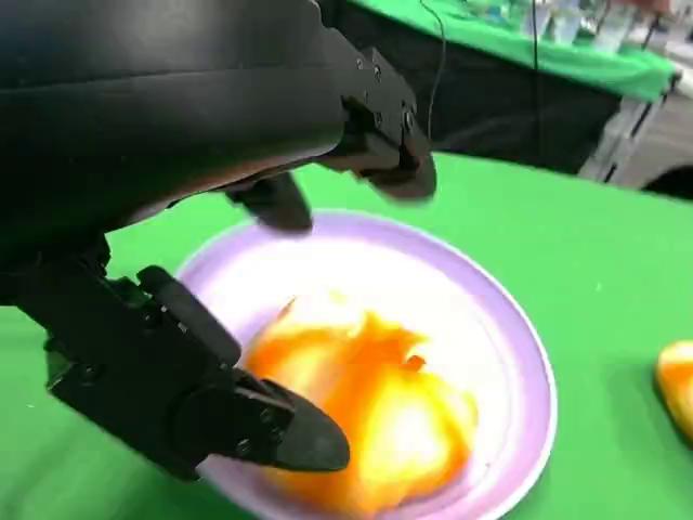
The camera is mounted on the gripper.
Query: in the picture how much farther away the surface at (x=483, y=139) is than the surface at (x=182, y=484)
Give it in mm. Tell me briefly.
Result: 772 mm, approximately.
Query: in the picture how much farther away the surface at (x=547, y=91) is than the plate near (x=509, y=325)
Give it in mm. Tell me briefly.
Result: 621 mm, approximately.
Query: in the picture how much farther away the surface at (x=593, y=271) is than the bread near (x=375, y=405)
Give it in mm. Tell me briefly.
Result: 185 mm, approximately.
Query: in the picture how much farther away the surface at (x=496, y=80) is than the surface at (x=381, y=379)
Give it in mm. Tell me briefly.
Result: 702 mm, approximately.
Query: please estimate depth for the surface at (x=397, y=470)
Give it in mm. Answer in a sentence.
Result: The surface at (x=397, y=470) sits about 152 mm away.
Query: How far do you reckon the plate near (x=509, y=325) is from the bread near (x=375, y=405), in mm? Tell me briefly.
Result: 119 mm
